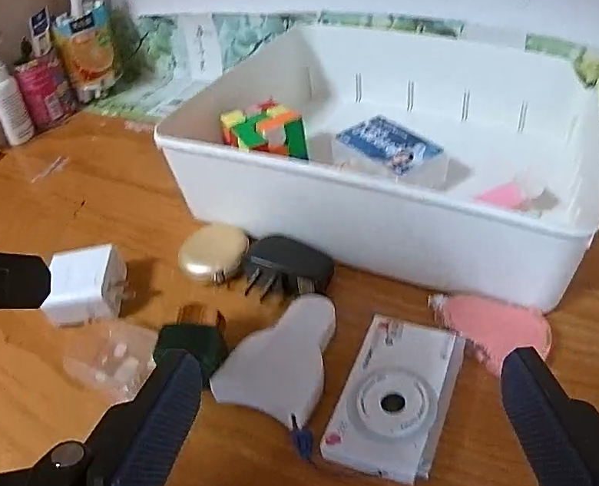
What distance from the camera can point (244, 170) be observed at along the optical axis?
0.311m

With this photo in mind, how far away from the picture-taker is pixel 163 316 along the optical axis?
32.6cm

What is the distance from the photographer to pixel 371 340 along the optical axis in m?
0.266

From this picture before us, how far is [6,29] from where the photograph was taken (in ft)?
1.724

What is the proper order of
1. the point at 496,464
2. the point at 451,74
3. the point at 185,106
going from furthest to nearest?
the point at 451,74
the point at 185,106
the point at 496,464

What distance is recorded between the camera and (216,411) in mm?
267

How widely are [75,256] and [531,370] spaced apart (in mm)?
332

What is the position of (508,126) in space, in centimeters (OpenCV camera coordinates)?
(20.9, -11.8, 43.4)

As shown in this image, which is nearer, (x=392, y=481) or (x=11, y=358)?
(x=392, y=481)

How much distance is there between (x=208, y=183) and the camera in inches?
13.55

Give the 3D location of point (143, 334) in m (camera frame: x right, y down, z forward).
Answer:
(-0.110, 0.064, 0.315)

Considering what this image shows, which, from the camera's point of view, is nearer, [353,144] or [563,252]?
[563,252]

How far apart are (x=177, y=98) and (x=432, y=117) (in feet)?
1.078

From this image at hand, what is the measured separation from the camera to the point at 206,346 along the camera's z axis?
0.260m

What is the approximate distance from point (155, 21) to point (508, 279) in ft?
1.865

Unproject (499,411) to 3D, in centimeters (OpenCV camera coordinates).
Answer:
(11.1, 9.7, 23.9)

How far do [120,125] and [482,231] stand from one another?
1.562 ft

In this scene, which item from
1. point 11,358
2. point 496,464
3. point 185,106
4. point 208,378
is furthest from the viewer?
point 185,106

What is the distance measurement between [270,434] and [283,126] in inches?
9.31

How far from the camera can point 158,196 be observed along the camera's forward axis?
17.04 inches

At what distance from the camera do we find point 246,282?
13.33 inches

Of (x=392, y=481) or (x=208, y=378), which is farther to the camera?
(x=208, y=378)

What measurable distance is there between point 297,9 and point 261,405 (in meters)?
0.415
